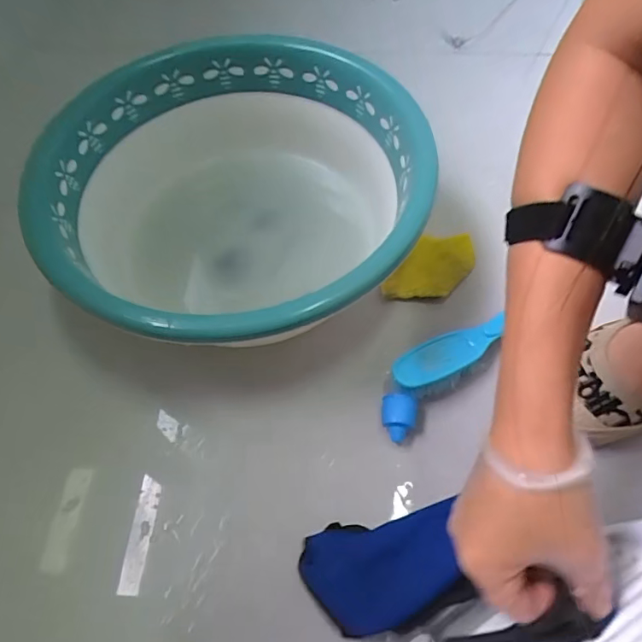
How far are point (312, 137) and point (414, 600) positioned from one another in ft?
1.61

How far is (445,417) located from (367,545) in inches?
5.83

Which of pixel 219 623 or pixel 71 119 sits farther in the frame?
pixel 71 119

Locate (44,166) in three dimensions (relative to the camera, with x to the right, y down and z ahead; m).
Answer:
(-0.260, -0.146, 0.471)

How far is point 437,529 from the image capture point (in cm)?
36.1

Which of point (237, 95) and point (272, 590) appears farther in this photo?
point (237, 95)

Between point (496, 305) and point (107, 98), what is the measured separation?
0.46 meters

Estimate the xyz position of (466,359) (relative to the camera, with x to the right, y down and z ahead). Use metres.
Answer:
(0.136, 0.036, 0.466)

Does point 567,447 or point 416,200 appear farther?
point 416,200

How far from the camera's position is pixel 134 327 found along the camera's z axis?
1.241 feet

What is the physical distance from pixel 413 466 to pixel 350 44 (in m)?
0.91

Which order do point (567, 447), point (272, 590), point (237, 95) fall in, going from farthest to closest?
point (237, 95)
point (272, 590)
point (567, 447)

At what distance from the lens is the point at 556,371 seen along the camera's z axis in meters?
0.25

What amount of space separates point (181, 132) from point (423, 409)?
1.373 feet

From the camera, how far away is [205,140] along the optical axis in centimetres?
60.0

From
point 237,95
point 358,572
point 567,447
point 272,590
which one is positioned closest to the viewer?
point 567,447

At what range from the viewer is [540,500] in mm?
246

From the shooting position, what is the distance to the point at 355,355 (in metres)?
0.51

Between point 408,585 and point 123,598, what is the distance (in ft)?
0.76

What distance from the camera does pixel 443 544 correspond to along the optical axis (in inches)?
13.97

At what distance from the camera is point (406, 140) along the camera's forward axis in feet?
1.56

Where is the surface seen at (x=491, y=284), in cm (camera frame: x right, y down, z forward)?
(17.2, -3.7, 50.6)

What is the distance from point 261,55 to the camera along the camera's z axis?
554 mm
